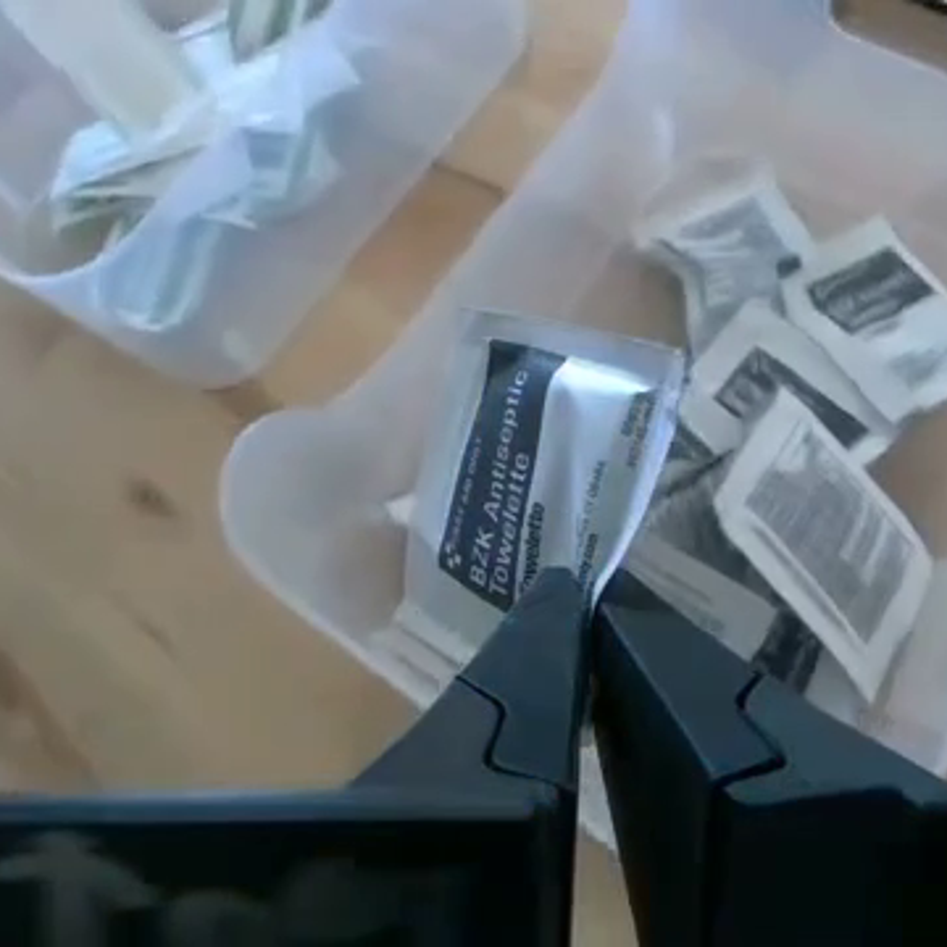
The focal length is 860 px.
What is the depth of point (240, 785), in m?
0.230
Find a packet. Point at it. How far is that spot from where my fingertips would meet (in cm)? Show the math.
Where the fingertips would meet: at (603, 614), depth ≈ 10.9 cm
Packet: at (824, 537), depth ≈ 18.7 cm
Forward = object depth − fingertip depth = 18.7 − 10.9 = 7.8 cm
Right of the fingertips ≈ 5.6 cm
Down from the fingertips ≈ -0.3 cm
Straight-line distance = √(forward² + right² + down²) = √(7.8² + 5.6² + (-0.3)²) = 9.6 cm
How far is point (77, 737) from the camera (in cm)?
24.1
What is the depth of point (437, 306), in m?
0.270
